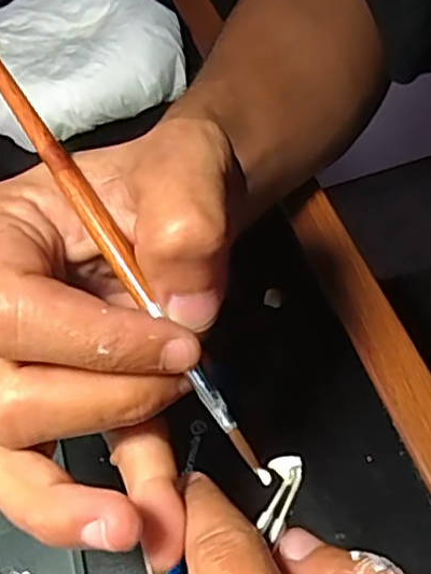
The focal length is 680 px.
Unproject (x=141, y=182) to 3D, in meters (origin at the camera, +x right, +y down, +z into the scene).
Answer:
(-0.019, -0.027, 0.178)

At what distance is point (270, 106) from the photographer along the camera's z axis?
0.976ft

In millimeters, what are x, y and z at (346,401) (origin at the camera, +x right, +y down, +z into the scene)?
(55, 48, 282)

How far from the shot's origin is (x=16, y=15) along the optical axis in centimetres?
42.4

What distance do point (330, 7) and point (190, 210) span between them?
213mm

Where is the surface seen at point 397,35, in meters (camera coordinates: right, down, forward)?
(0.091, -0.125, 0.342)

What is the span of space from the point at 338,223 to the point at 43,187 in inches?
7.35

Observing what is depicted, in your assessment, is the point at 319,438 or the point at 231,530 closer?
the point at 231,530

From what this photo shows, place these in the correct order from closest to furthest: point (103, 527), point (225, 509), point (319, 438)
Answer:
point (103, 527) < point (225, 509) < point (319, 438)

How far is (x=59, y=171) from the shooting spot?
0.626ft

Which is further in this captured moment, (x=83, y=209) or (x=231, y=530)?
(x=83, y=209)

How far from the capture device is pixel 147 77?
39.2 centimetres

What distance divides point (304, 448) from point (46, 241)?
138 mm

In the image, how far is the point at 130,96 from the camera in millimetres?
395

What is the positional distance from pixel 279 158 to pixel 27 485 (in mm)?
185

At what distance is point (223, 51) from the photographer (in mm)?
315

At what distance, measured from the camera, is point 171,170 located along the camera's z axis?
17.2 centimetres

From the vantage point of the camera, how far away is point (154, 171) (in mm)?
175

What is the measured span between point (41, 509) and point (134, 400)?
1.34 inches

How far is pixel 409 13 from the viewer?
335 mm

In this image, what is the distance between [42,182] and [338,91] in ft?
0.605

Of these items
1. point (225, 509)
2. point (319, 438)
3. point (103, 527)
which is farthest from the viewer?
point (319, 438)
